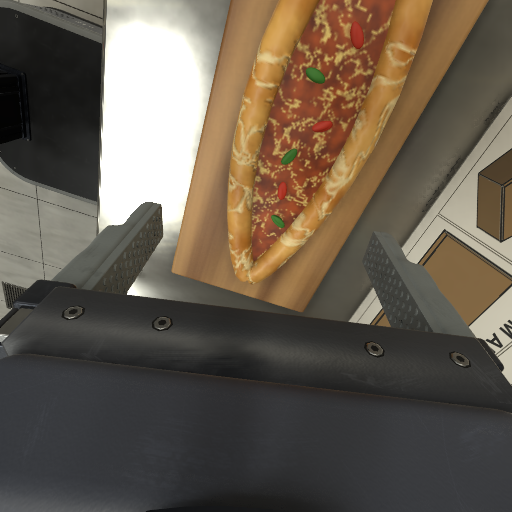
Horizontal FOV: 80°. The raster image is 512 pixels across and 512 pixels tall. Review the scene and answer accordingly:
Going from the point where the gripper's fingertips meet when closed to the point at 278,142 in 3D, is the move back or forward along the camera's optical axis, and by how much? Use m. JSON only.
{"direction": "forward", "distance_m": 0.027}

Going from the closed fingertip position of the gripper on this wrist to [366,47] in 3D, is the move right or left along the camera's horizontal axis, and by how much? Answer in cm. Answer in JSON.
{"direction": "right", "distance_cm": 5.3}

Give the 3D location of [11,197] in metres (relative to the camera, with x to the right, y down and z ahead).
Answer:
(-1.040, -0.249, 1.285)

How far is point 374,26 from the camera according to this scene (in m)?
0.155

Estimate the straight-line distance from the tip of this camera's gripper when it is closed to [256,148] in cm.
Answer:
6.1

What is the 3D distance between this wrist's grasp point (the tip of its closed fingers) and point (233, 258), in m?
0.077

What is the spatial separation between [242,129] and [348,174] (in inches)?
2.82

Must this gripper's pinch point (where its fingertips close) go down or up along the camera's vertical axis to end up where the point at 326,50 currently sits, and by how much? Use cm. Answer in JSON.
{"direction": "up", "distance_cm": 9.8}

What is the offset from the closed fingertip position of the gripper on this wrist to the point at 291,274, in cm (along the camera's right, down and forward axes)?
(2.6, 2.8, 10.0)

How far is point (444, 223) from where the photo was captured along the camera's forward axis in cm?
21.9

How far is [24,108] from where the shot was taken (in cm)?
83.3

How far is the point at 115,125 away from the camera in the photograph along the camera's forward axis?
21.8 centimetres

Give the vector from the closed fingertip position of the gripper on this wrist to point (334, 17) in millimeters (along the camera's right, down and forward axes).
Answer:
(35, -110, -9)

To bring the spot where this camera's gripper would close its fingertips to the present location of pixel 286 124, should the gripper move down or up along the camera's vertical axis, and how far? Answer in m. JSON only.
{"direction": "up", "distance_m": 0.068}

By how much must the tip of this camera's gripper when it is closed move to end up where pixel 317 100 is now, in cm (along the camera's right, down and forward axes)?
(3.1, -7.8, 1.2)

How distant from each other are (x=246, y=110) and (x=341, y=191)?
0.078 metres

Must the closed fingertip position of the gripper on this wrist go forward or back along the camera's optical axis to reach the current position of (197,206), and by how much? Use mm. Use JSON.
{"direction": "forward", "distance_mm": 71}

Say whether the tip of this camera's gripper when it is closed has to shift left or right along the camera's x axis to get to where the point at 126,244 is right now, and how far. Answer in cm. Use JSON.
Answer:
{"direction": "left", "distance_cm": 5.7}

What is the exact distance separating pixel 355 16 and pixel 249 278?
0.574ft

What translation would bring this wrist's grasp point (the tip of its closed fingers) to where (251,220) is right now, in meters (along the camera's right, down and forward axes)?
(-0.009, -0.014, 0.058)
